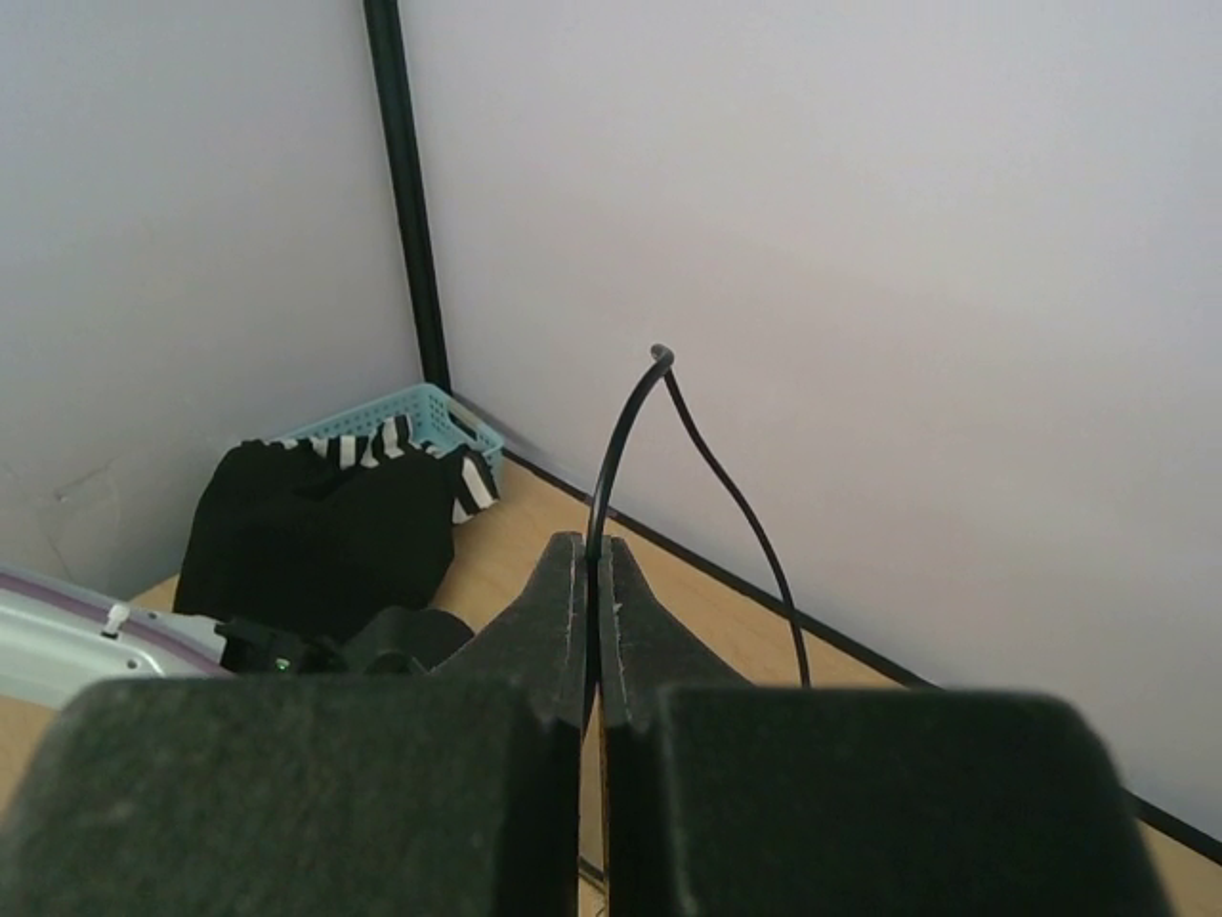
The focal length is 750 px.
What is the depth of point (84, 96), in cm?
71.5
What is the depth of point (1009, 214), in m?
0.534
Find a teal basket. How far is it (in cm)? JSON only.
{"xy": [443, 425], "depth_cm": 109.0}
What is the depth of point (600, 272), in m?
0.849
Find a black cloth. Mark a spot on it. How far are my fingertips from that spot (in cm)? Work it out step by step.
Where the fingertips would meet: pixel (586, 554), depth: about 14.9 cm
Black cloth: pixel (308, 543), depth: about 80.8 cm
Ahead = object depth - fingertip depth = 80.8 - 14.9 = 65.9 cm
Right of the fingertips: about -32.6 cm
Down from the fingertips: about 6.9 cm
Straight-line distance = sqrt(ahead^2 + right^2 + down^2) = sqrt(65.9^2 + (-32.6)^2 + 6.9^2) = 73.8 cm
